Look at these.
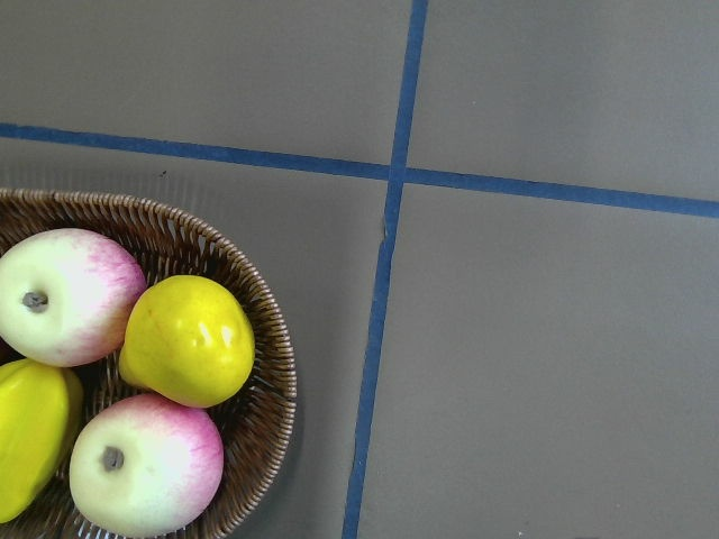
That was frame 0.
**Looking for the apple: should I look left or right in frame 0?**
left

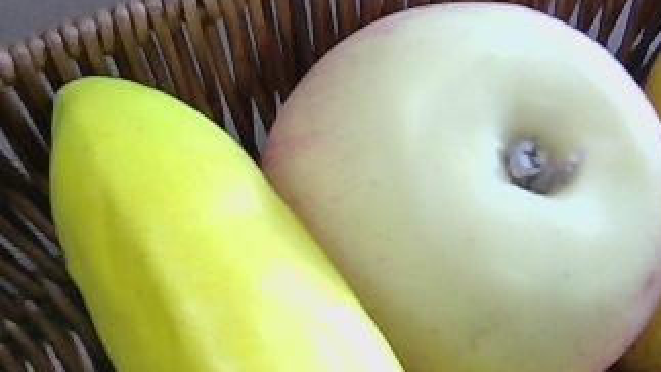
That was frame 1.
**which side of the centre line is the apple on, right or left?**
right

